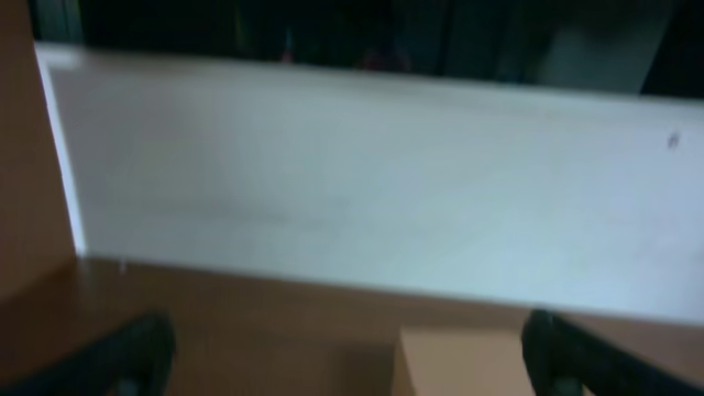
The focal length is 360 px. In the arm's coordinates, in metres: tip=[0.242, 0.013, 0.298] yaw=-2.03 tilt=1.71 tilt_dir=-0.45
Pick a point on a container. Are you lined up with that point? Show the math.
Container: pixel (462, 364)
Spot straight below the gripper: below the picture
Gap right in the picture ≈ 0.137 m
Gap up in the picture ≈ 0.224 m
Picture right, in the arm's axes = (cos(yaw), sin(yaw)) = (cos(-2.03), sin(-2.03)) = (-0.443, -0.896)
Picture up, in the arm's axes = (-sin(yaw), cos(yaw)) = (0.896, -0.443)
Move = gap right × picture right + gap up × picture up = 0.137 × (-0.443, -0.896) + 0.224 × (0.896, -0.443) = (0.140, -0.222) m
Goal = tip + move = (0.242, 0.013) + (0.140, -0.222) = (0.382, -0.209) m
Length of the move = √(0.140² + (-0.222)²) = 0.262 m
Lined up (within 0.02 m)? 0.262 ≥ 0.02, so no
